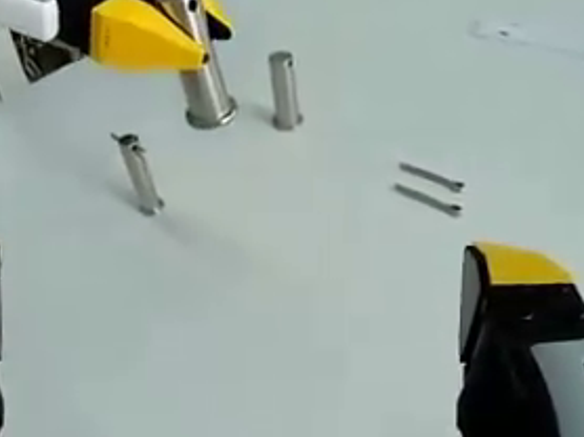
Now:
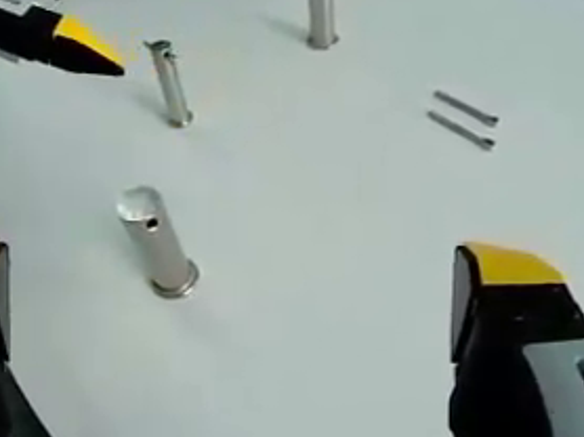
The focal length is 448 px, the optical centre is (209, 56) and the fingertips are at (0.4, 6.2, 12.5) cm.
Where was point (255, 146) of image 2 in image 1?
[226, 231]
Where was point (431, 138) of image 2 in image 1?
[399, 210]
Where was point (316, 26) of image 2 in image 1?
[280, 108]
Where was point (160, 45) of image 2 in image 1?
[128, 139]
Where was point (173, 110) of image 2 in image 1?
[144, 198]
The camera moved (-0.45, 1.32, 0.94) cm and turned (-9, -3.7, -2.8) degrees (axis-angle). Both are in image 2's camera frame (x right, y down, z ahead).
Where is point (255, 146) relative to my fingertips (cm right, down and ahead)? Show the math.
Same point in image 1: (226, 231)
Lens distortion: too large to triangulate
Depth by eye ≈ 28.3 cm
Right of the camera = (x - centre x) * depth / focal length = (255 - 209) * 28.3 / 448 = 2.9 cm
Down from the camera = (y - centre y) * depth / focal length = (146 - 56) * 28.3 / 448 = 5.7 cm
From the fingertips = (right, down, depth) - fingertips = (2.9, 5.7, 28.3) - (0.4, 6.2, 12.5) = (2.5, -0.5, 15.8) cm
Would the fingertips close on that exact spot? no
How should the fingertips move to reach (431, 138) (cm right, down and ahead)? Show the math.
Same point in image 1: (399, 210)
Lens distortion: too large to triangulate
Depth by eye ≈ 25.6 cm
Right of the camera ≈ 14.0 cm
Down from the camera ≈ 5.2 cm
From the fingertips = (right, down, depth) - fingertips = (14.0, 5.2, 25.6) - (0.4, 6.2, 12.5) = (13.6, -1.0, 13.1) cm
Would the fingertips close on that exact spot? no
